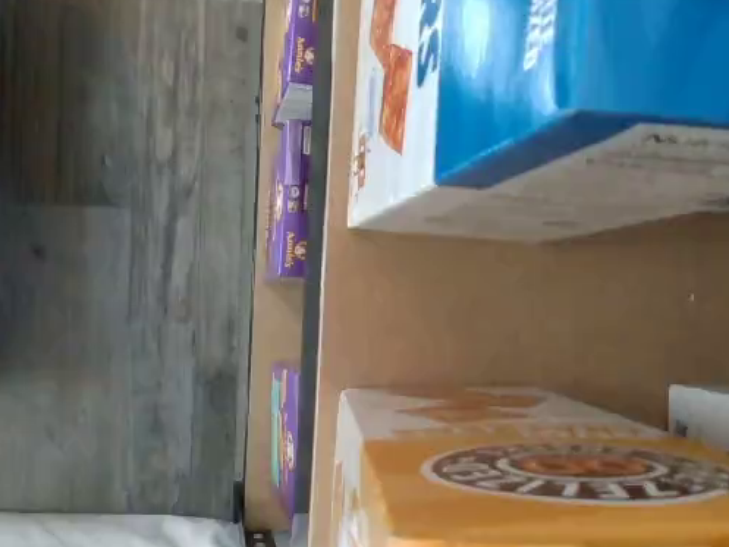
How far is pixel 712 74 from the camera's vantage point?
0.379 ft

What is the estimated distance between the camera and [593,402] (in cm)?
33.9

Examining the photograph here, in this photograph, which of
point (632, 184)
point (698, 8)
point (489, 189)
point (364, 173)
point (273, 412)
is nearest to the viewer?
point (698, 8)

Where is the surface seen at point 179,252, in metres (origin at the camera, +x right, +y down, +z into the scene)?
(-0.213, -0.024, 1.027)

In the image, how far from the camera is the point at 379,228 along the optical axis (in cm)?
31.2

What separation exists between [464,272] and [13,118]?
31.91 inches

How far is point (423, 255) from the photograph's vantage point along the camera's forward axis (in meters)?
0.329

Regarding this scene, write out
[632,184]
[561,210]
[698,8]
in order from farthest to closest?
[561,210] > [632,184] > [698,8]

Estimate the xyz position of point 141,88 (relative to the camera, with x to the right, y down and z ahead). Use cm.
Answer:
(-25.4, -21.0, 102.6)

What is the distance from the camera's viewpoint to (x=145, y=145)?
40.34 inches

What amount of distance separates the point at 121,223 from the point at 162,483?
29.8 cm

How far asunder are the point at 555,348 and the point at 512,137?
0.207 meters

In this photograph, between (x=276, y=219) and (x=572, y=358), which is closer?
(x=572, y=358)

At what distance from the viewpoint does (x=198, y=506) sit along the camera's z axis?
1.022m

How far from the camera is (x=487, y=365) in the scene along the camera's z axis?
0.332 metres

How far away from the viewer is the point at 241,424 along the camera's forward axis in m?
1.033

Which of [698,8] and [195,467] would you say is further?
[195,467]

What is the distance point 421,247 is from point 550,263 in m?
0.051

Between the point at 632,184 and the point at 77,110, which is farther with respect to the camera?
the point at 77,110

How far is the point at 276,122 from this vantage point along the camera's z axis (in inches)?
37.59

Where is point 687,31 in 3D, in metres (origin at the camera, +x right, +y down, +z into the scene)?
(0.042, -0.032, 0.115)

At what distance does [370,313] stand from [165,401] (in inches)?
29.22

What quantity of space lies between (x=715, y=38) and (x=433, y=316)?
220 millimetres
